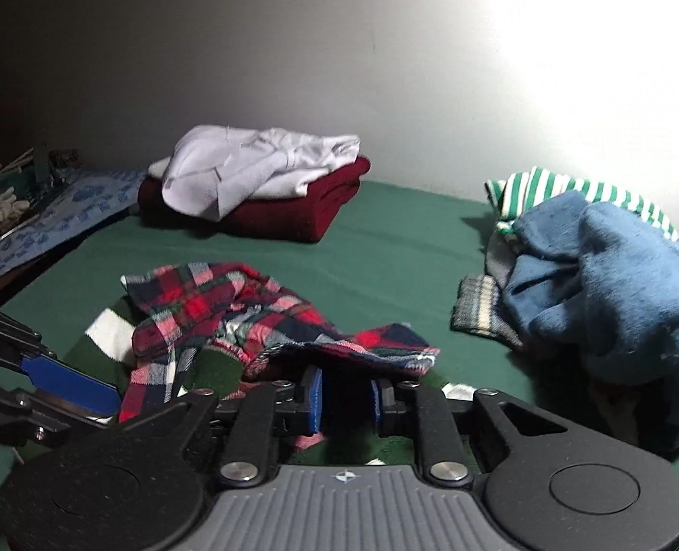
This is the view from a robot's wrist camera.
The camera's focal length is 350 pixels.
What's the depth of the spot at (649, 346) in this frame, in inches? Approximately 5.7 inches
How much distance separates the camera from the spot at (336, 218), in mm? Approximately 446 millimeters
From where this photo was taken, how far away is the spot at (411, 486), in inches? Approximately 2.0 inches
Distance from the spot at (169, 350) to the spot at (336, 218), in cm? Approximately 30.4 centimeters
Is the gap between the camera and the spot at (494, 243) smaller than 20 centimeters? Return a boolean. False
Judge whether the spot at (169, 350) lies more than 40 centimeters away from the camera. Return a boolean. False
